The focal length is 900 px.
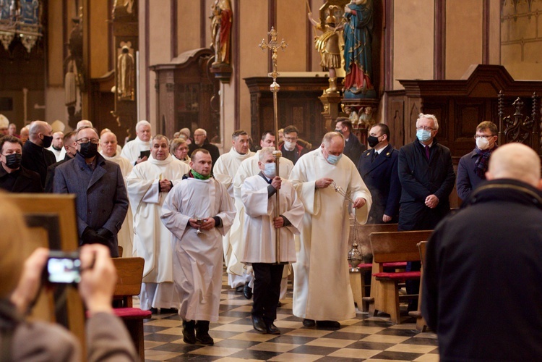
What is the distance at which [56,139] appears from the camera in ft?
42.8

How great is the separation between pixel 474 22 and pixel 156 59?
35.9 ft

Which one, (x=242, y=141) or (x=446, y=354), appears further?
(x=242, y=141)

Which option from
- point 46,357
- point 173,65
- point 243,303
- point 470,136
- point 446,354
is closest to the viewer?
point 46,357

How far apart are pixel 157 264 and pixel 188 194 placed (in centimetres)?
199

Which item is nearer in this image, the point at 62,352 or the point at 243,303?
the point at 62,352

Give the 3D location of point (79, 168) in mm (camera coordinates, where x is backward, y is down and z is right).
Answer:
(-7426, -104, -1571)

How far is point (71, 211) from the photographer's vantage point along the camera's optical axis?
248cm

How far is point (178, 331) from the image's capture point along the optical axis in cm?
845

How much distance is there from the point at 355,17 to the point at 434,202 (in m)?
6.02

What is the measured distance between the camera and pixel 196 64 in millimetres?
22188

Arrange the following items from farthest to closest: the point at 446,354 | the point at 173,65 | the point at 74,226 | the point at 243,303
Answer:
the point at 173,65 → the point at 243,303 → the point at 446,354 → the point at 74,226

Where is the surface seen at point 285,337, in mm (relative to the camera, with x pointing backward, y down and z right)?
(-8180, 1410, 134)

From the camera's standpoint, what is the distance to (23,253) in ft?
7.16

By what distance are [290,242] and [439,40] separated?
692cm

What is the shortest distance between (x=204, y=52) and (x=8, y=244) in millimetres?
20249

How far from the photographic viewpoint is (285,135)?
11883mm

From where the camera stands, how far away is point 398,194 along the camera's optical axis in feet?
33.0

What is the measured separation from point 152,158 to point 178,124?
12740mm

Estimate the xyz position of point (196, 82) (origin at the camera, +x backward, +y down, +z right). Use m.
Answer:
(-22.33, -2.42, -1.83)

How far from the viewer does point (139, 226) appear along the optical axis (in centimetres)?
982

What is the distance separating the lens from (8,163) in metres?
7.86

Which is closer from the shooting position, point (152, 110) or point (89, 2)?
point (152, 110)
